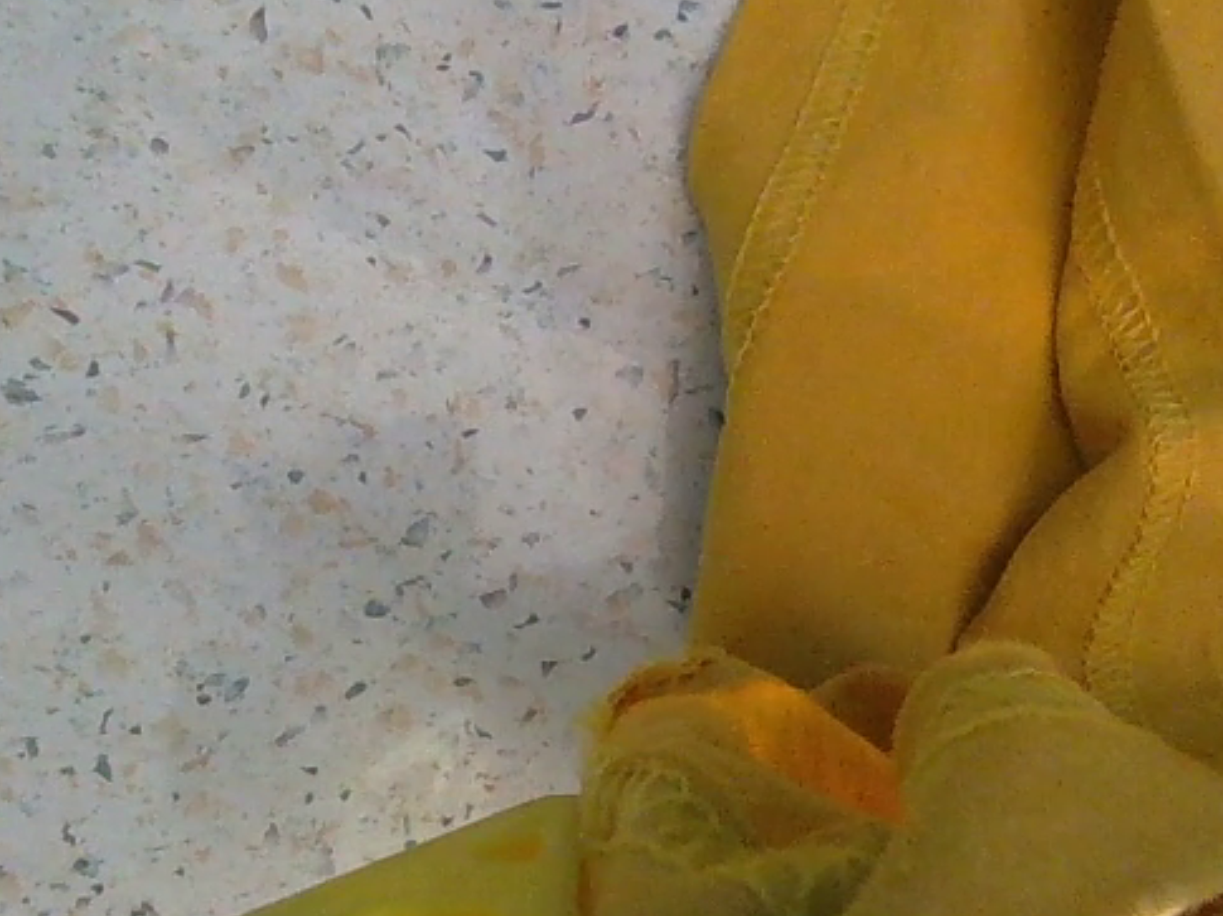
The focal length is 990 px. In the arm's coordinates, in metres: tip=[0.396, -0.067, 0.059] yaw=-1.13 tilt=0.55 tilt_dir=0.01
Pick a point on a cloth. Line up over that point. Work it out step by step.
Cloth: at (1055, 470)
Going straight down, the gripper lands at: (519, 744)
Error right in the picture ≈ 0.084 m
Error up in the picture ≈ 0.040 m
Picture right, in the arm's axes = (cos(yaw), sin(yaw)) = (cos(-1.13), sin(-1.13)) = (0.427, -0.904)
Picture up, in the arm's axes = (-sin(yaw), cos(yaw)) = (0.904, 0.427)
Move = error right · picture right + error up · picture up = 0.084 · (0.427, -0.904) + 0.040 · (0.904, 0.427) = (0.072, -0.059) m
Target = tip + move = (0.396, -0.067) + (0.072, -0.059) = (0.468, -0.126) m
Length of the move = √(0.072² + (-0.059)²) = 0.093 m
Lined up before the move (within 0.02 m)? 0.093 ≥ 0.02, so no
